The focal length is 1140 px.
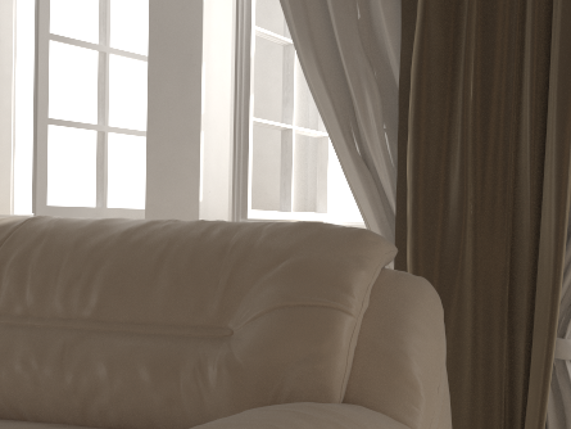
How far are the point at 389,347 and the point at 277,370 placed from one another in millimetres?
242

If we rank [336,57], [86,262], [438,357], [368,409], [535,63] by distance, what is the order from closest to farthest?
[368,409] → [438,357] → [86,262] → [535,63] → [336,57]

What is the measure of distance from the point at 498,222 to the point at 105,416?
3.66 feet

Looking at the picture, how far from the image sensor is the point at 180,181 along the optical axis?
3.71 m

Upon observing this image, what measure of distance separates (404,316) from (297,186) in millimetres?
1643

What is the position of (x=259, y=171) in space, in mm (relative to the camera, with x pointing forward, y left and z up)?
(4000, 88, 149)

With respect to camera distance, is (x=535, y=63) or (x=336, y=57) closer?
(x=535, y=63)

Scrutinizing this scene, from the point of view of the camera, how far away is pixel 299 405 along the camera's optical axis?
6.76ft

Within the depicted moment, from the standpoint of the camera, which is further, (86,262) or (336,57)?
(336,57)

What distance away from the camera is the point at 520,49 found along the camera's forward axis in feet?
9.42

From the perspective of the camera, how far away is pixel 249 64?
134 inches

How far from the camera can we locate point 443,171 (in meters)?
2.87

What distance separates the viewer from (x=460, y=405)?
9.27 ft

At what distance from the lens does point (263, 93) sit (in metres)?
4.00

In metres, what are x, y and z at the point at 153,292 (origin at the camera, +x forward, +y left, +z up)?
(2.46, 0.28, -0.17)

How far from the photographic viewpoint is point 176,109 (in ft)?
12.2

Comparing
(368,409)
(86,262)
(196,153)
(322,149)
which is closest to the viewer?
(368,409)

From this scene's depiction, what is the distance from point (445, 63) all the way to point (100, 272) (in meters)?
1.03

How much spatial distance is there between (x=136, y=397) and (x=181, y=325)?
18 centimetres

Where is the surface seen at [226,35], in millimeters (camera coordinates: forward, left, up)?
(3832, 194, 594)

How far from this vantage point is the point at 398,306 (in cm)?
241

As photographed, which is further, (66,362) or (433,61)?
(433,61)

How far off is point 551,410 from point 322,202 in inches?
54.0
